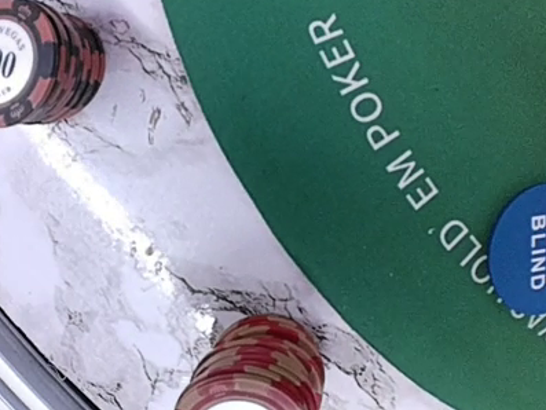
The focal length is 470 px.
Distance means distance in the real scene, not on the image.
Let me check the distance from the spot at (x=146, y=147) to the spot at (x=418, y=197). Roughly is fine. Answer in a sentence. The vector from the spot at (x=146, y=147) to the spot at (x=418, y=197) has a length of 94 millimeters.
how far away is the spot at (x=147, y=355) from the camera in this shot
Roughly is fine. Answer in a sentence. Along the camera's viewing axis, the spot at (x=147, y=355) is 168 millimeters out.
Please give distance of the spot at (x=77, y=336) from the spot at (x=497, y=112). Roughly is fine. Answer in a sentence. The estimated distance from the spot at (x=497, y=112) to the spot at (x=77, y=336) is 176 millimeters.
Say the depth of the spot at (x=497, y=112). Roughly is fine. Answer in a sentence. The distance between the lens and the spot at (x=497, y=112) is 152 millimeters.
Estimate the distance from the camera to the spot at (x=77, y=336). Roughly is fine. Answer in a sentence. The distance between the lens and the spot at (x=77, y=336) is 167 millimeters.
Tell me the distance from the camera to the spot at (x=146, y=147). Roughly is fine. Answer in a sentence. Along the camera's viewing axis, the spot at (x=146, y=147) is 157 millimeters out.
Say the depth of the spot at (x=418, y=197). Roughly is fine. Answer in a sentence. The camera sees the spot at (x=418, y=197) at a depth of 156 millimeters.
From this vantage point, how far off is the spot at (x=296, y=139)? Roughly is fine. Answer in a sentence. The z-distance from the camera to the spot at (x=296, y=139) is 154 millimeters.
